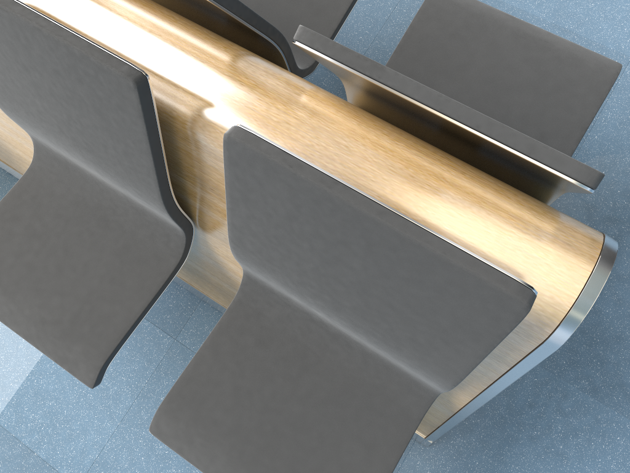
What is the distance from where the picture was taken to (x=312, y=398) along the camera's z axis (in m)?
1.18

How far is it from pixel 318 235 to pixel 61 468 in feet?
4.08

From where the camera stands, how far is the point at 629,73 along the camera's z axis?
5.54ft

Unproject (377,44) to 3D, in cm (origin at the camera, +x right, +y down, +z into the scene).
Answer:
(21, -64, 181)

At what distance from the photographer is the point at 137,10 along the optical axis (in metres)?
1.00

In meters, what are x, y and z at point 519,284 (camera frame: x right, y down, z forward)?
(0.26, 0.06, 0.70)

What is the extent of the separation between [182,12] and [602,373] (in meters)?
1.44

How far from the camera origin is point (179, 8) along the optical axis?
131cm

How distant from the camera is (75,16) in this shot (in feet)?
3.31

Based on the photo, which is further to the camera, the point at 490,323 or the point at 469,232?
the point at 469,232

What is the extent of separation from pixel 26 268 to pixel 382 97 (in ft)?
3.06

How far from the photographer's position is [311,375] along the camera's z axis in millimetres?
1193

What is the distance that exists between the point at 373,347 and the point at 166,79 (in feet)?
2.06

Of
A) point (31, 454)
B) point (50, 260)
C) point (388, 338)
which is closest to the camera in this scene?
point (388, 338)

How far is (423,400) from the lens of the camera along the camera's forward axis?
1139mm

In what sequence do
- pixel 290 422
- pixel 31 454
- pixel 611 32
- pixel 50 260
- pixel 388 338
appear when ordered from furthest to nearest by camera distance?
pixel 611 32 → pixel 31 454 → pixel 50 260 → pixel 290 422 → pixel 388 338

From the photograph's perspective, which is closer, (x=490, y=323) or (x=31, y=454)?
(x=490, y=323)

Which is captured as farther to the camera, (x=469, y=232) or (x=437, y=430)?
(x=437, y=430)

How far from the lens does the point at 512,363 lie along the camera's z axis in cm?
93

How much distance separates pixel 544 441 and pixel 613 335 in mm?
350

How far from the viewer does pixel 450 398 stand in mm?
1173

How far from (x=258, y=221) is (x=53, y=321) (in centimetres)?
65

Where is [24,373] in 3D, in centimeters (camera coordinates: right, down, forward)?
(-89, 42, 166)
